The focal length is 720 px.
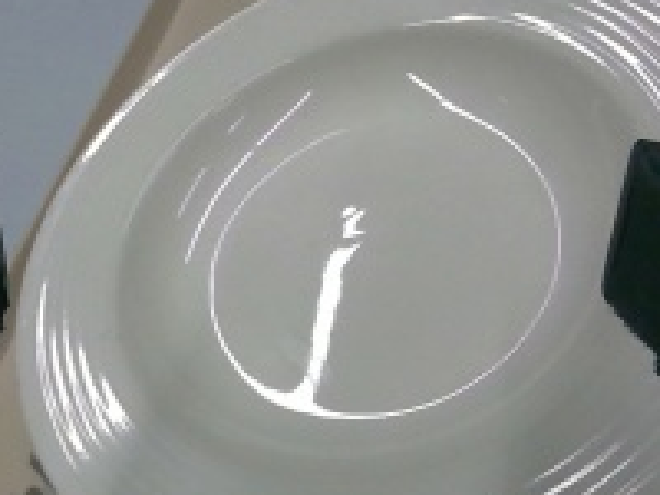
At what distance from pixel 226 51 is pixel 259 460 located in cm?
14.9

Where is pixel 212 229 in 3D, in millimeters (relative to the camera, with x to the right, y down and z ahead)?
(-43, -7, 257)

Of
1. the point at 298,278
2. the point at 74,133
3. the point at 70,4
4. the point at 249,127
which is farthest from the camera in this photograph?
the point at 70,4

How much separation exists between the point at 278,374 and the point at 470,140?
0.10 metres

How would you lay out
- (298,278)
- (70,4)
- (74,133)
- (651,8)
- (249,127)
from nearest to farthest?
(651,8) → (298,278) → (249,127) → (74,133) → (70,4)

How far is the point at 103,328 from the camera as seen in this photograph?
0.693 ft

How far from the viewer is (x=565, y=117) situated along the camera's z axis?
0.22 metres

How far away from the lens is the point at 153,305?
0.23 m

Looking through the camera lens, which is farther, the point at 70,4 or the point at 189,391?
the point at 70,4

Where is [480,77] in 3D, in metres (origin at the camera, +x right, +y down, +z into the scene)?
(0.049, -0.056, 0.240)

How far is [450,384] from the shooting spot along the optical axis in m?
0.20

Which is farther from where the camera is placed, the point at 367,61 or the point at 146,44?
the point at 146,44

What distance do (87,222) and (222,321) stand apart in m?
0.06

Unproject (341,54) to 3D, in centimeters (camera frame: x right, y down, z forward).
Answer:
(0.4, -6.9, 25.2)

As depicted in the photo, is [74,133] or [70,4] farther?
[70,4]

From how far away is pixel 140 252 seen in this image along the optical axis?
23.7cm

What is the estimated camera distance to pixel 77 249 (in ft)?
0.75

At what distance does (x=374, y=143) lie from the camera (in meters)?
0.26

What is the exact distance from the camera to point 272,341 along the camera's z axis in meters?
0.22

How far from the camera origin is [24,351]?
0.20m

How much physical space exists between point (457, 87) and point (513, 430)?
12.0 cm

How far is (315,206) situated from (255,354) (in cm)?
5.7

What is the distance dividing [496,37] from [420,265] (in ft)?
0.25
